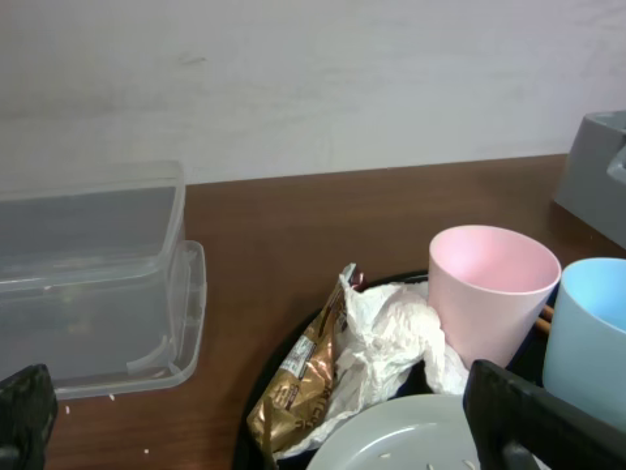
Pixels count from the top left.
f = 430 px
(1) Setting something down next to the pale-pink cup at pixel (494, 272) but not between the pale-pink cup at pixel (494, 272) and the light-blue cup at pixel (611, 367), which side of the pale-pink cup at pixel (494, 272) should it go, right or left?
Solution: left
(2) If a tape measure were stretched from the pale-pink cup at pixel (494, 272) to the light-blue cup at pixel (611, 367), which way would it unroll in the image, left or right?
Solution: right
